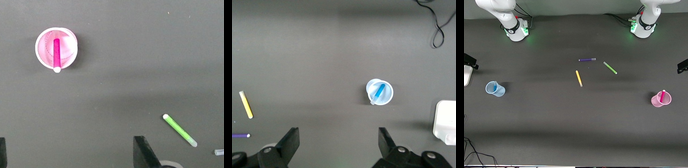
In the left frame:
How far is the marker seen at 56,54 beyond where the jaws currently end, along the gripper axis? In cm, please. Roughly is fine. Approximately 31 cm.
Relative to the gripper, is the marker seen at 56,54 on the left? Yep.
